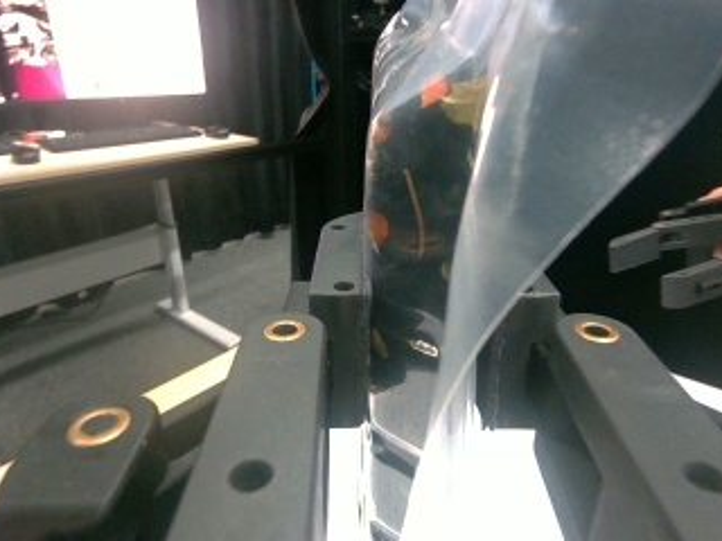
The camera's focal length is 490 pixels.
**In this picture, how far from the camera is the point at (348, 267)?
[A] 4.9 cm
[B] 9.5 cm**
B

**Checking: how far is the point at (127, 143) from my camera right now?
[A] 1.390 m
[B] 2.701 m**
A

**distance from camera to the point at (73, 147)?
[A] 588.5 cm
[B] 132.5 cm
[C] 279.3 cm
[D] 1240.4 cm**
B

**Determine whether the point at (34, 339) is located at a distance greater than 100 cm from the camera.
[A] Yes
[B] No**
A

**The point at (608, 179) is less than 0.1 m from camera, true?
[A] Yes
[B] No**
A

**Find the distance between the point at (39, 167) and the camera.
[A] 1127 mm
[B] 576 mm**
A

